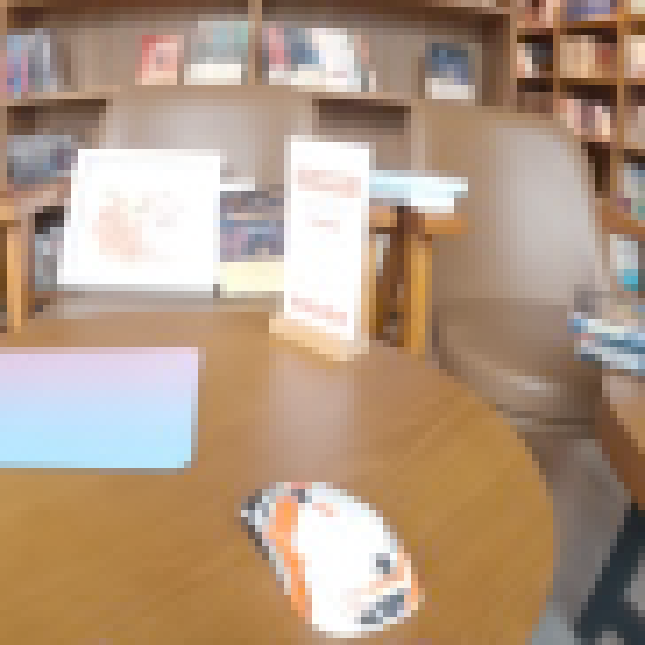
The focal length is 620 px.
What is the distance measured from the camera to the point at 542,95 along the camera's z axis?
12.716 ft

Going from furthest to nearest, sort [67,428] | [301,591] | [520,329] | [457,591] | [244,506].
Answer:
[520,329] → [67,428] → [244,506] → [457,591] → [301,591]

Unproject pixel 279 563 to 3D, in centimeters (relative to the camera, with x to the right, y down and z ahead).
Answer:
(-2.2, 13.2, 32.5)

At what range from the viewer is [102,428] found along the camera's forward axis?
1.506 ft

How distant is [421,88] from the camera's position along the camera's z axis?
2216mm

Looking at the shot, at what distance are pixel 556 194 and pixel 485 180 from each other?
17.2 cm

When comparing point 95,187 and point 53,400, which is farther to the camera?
point 95,187

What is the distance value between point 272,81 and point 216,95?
79.4 centimetres

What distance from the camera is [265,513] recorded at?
34.6 cm

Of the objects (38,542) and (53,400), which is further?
(53,400)

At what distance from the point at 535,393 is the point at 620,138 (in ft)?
8.605

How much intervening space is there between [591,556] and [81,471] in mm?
1092

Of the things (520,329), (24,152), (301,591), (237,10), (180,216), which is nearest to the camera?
(301,591)

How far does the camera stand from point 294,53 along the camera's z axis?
1.902 m

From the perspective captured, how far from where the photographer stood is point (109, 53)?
2.058 meters

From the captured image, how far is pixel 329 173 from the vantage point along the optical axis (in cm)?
59.5

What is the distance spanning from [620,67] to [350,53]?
172.3 cm

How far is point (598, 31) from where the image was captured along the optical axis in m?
3.063

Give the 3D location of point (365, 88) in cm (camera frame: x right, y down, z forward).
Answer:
(15.1, -78.6, 196.9)

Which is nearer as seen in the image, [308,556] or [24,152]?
[308,556]

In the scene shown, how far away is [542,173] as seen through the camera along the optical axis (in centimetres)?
127.0

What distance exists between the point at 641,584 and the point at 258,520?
1.015 meters

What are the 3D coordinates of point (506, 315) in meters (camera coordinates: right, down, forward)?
(0.346, -0.022, 1.133)
